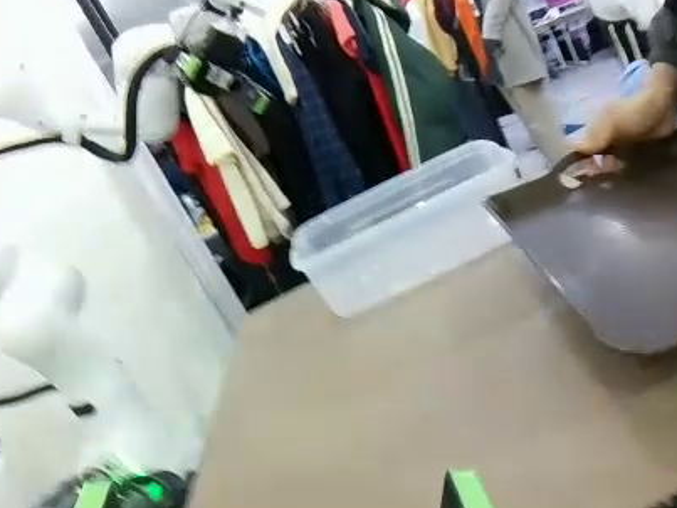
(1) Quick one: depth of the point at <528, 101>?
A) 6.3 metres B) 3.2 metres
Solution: B
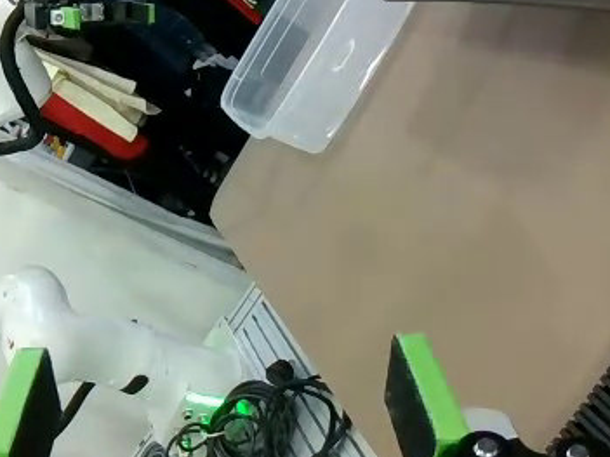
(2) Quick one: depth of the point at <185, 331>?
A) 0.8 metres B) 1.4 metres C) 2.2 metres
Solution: C
